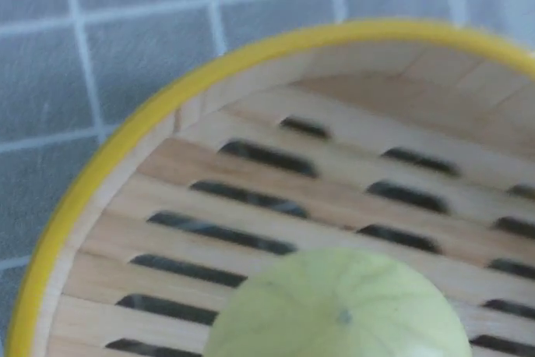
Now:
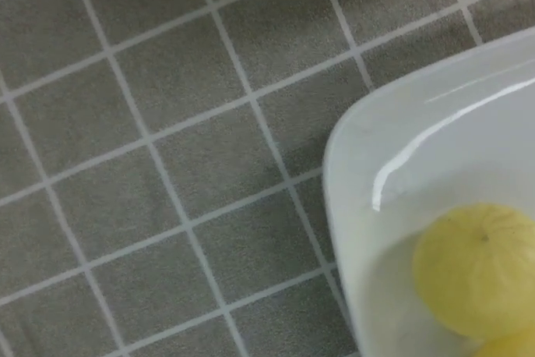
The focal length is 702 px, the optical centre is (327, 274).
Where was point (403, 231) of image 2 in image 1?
out of view
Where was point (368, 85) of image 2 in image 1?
out of view
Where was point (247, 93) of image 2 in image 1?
out of view
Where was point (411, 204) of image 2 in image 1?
out of view
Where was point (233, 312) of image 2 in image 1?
out of view
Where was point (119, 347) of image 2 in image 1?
out of view
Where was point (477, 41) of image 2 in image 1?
out of view
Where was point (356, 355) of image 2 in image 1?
out of view
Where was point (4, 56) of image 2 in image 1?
out of view
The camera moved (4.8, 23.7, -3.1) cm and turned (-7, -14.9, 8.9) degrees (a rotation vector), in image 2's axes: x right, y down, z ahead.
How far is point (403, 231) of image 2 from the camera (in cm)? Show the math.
Match in image 1: out of view, so can't triangulate
Estimated depth ~ 28.5 cm
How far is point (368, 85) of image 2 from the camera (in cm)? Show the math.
Match in image 1: out of view, so can't triangulate
Estimated depth ~ 29.2 cm
